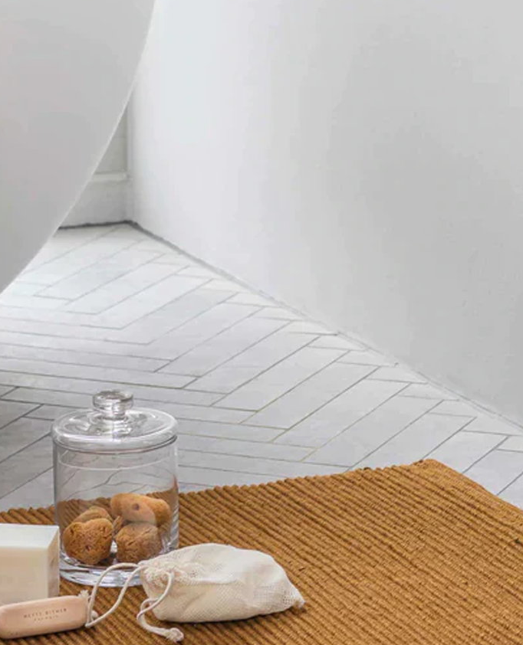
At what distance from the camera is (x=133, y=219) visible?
6.85 metres

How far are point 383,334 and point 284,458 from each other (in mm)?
854

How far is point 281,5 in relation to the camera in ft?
18.7

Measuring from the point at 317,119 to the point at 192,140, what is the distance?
2.72 feet

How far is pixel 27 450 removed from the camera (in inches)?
183

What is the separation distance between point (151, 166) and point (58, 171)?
1931 mm

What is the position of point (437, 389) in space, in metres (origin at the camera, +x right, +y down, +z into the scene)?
(0.31, 0.12, 5.16)

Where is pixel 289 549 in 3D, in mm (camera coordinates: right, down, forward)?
(39, 316, 4031)

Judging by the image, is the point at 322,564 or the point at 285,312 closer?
the point at 322,564

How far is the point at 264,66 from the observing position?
5853 millimetres

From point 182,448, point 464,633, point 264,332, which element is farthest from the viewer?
point 264,332

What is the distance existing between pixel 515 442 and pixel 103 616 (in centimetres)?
127

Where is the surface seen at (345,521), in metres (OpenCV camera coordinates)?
(0.12, 0.29, 4.18)

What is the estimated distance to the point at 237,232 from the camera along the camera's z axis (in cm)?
614

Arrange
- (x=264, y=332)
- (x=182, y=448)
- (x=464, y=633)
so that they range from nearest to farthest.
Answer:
(x=464, y=633), (x=182, y=448), (x=264, y=332)

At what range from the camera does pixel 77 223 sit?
266 inches

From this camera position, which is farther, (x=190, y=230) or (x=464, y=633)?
(x=190, y=230)

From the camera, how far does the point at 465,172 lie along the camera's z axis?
4947 millimetres

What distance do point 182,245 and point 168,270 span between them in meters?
0.26

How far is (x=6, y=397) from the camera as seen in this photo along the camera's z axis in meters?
5.03

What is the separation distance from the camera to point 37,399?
5023 millimetres

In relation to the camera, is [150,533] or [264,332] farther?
[264,332]

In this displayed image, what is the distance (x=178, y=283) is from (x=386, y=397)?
1.12m
